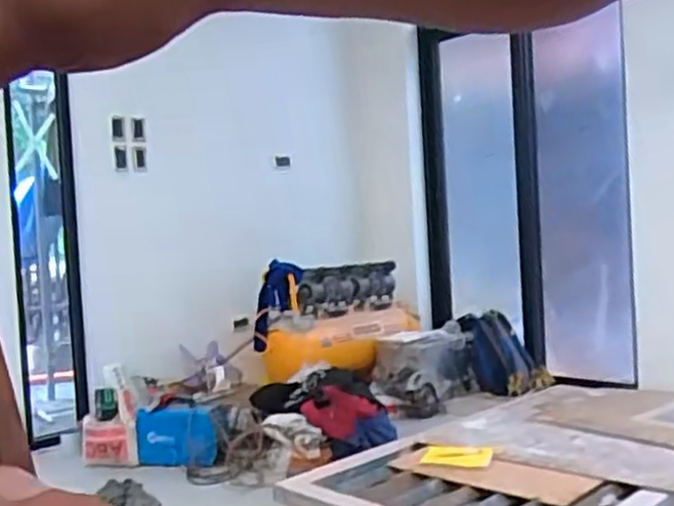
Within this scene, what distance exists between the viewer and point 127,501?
2486mm

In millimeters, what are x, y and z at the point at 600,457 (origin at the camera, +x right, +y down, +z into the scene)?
(798, 620, 2227)

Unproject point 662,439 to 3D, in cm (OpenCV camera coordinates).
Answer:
(106.6, 61.5, 241.7)

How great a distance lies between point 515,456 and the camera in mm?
2327

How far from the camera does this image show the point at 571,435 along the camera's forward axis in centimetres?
250.4

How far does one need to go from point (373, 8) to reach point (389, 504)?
1.855 metres

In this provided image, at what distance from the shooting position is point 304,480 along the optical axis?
2196 mm

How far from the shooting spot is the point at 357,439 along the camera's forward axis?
278.5 centimetres

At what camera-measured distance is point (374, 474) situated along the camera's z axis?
87.46 inches

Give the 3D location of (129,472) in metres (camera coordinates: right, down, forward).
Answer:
(-0.790, 0.837, 2.761)

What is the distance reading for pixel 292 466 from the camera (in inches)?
106.64

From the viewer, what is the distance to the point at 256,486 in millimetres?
2656

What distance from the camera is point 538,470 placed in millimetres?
2200

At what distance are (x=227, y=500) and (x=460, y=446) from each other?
2.721ft
